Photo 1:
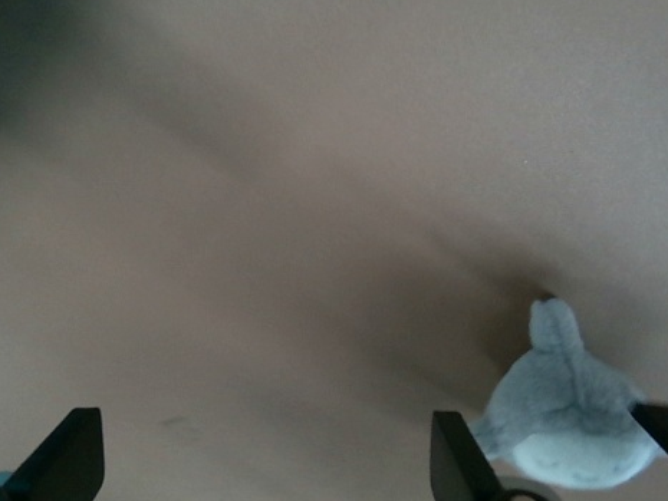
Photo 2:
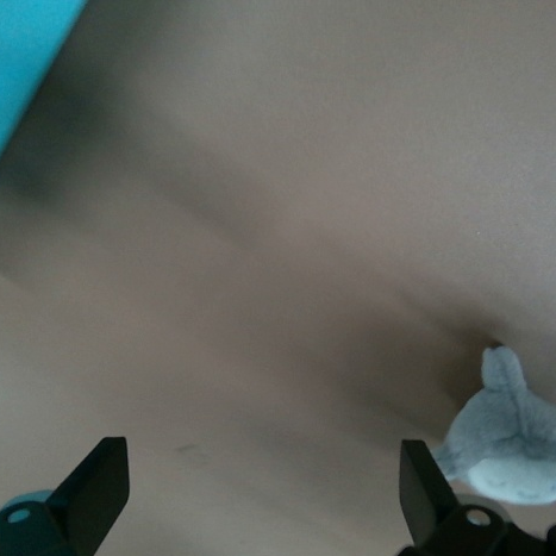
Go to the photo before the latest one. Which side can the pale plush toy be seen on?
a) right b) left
a)
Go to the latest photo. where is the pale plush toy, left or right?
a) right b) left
a)
